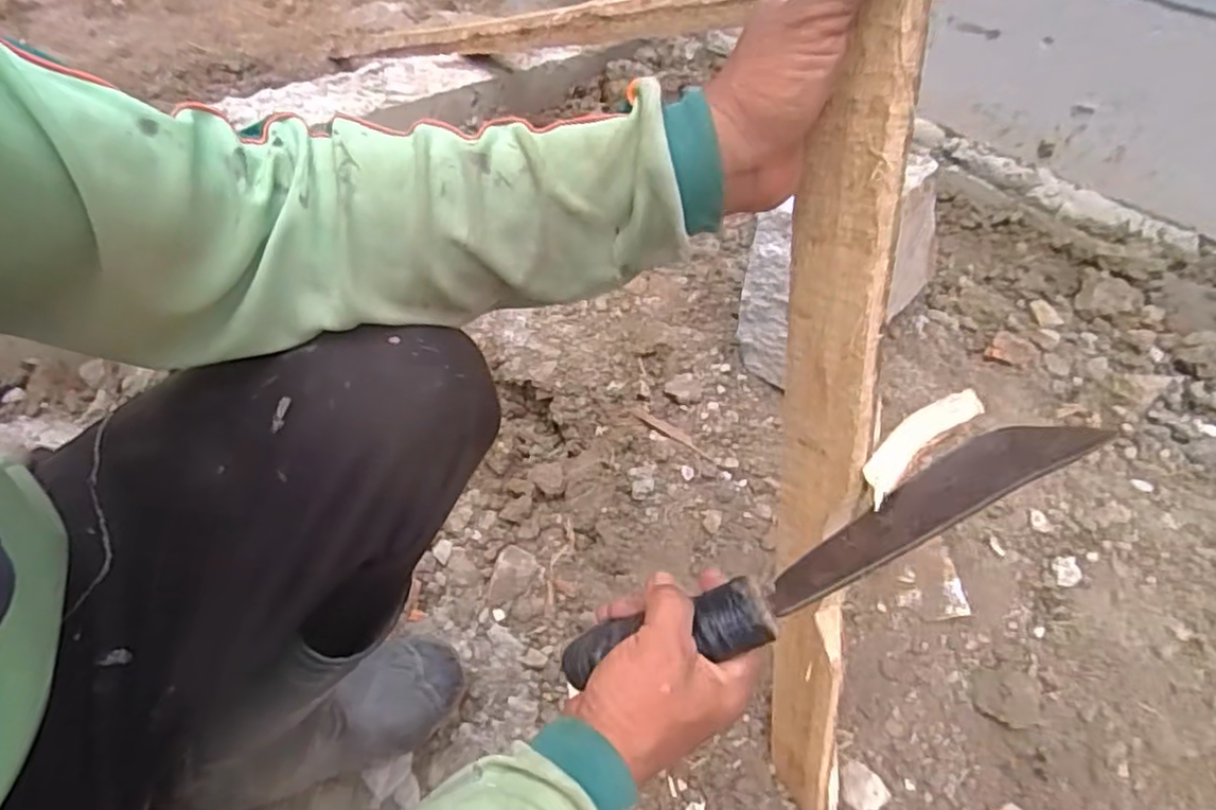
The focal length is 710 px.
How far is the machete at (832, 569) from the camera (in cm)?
40.8
